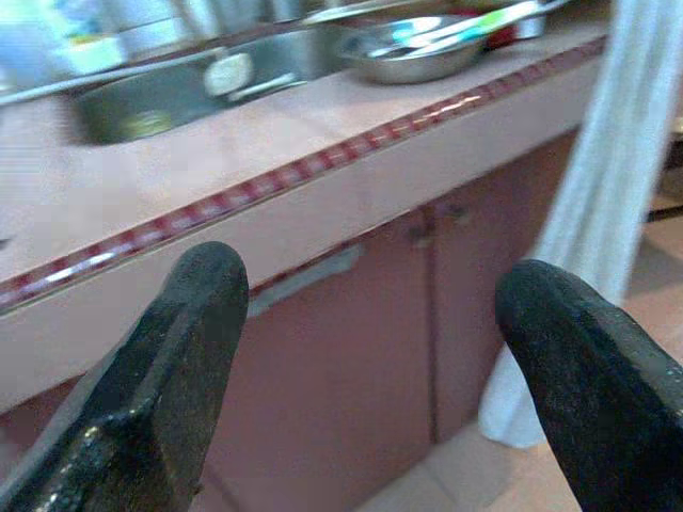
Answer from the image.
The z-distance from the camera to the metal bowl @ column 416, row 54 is 38.3 centimeters.
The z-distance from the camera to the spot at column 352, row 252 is 45.6 centimeters.
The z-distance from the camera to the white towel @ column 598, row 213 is 45.9 centimeters.
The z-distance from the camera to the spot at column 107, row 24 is 64.9 centimeters.
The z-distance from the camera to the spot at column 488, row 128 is 41.5 centimeters.
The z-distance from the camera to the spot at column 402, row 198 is 39.1 centimeters.
